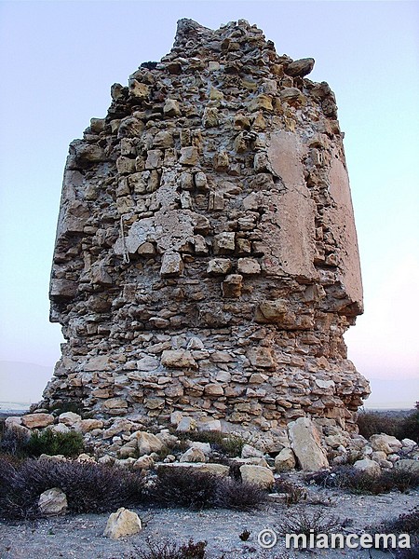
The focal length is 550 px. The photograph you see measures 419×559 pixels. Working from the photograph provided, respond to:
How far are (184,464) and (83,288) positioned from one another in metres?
4.47

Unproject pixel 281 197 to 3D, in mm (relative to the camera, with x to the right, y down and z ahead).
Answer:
(1063, -1200, 8102)

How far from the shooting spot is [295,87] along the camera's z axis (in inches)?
374

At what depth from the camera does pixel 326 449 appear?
22.4 ft

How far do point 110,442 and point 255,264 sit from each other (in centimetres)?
308

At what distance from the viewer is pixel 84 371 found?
812cm

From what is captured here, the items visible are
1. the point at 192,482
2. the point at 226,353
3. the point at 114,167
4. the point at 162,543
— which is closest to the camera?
the point at 162,543

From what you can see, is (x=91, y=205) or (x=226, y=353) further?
(x=91, y=205)

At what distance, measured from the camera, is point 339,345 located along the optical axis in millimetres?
8805

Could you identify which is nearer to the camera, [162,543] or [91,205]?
[162,543]

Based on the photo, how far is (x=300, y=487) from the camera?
496 centimetres

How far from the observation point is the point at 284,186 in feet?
26.8

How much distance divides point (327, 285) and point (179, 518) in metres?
5.11

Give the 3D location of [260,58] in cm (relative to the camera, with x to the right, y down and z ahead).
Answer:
(83, -360, 897)

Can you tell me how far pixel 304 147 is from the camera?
8.69 metres

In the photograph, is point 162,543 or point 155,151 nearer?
point 162,543

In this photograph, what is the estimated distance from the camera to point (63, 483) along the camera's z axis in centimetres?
422

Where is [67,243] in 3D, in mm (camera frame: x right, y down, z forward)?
(-2432, -614, 9422)

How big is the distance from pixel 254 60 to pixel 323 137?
5.55 ft

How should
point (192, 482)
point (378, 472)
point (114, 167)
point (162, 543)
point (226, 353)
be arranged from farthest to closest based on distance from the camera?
point (114, 167), point (226, 353), point (378, 472), point (192, 482), point (162, 543)

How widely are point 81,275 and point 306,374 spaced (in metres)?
3.99

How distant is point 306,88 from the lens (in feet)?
31.6

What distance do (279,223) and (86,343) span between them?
358 centimetres
